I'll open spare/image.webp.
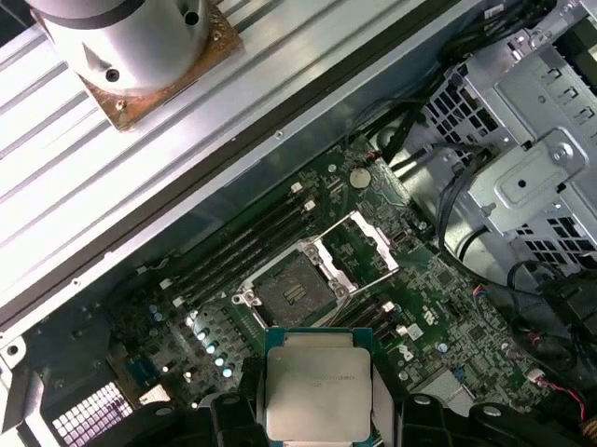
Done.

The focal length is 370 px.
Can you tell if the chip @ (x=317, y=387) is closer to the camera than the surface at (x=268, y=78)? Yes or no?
yes
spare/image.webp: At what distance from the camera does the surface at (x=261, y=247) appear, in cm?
approx. 34.7 cm
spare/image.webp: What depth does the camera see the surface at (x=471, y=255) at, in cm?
approx. 36.0 cm
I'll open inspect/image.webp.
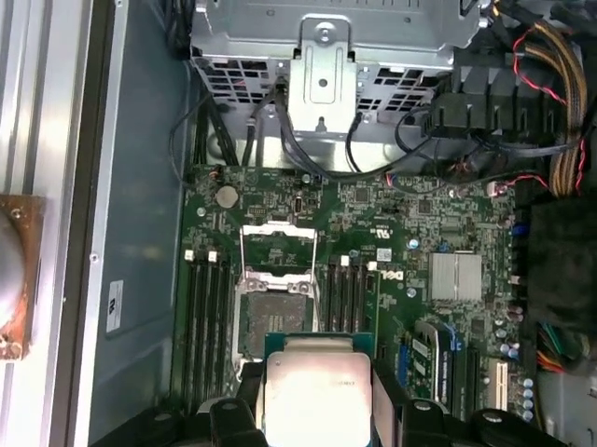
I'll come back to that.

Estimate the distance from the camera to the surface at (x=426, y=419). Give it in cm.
approx. 10.0 cm
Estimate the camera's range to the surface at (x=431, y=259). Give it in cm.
approx. 32.9 cm
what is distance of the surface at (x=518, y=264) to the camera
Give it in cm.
approx. 32.8 cm
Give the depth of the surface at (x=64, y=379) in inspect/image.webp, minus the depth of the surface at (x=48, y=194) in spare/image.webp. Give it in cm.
-19.5 cm
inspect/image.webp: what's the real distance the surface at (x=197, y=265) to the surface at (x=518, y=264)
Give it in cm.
approx. 28.8 cm
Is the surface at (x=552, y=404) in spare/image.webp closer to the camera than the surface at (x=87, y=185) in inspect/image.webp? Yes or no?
no
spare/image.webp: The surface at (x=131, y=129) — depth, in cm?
approx. 37.9 cm
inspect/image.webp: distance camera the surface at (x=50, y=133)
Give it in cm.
approx. 36.4 cm
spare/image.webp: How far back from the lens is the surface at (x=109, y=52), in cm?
approx. 31.8 cm
